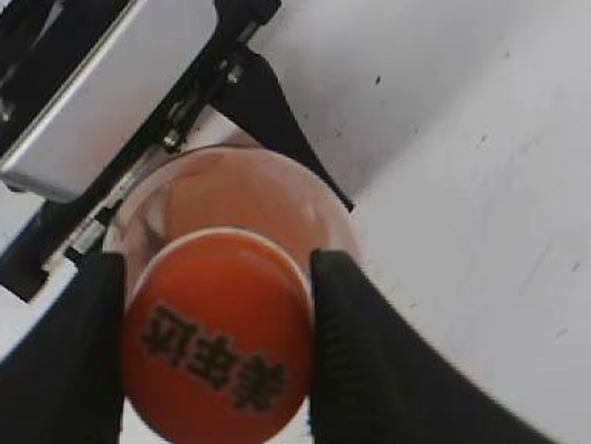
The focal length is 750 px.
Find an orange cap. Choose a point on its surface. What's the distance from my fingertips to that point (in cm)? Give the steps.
Where the fingertips would meet: pixel (220, 315), depth ≈ 12.1 cm
Orange cap: pixel (218, 320), depth ≈ 10.7 cm
Ahead = object depth - fingertip depth = 10.7 - 12.1 = -1.4 cm
Right of the fingertips ≈ 0.0 cm
Down from the fingertips ≈ -0.2 cm
Distance = √(ahead² + right² + down²) = √((-1.4)² + 0.0² + (-0.2)²) = 1.4 cm
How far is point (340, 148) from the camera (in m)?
0.340
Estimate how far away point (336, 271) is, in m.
0.109
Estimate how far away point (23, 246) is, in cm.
26.8
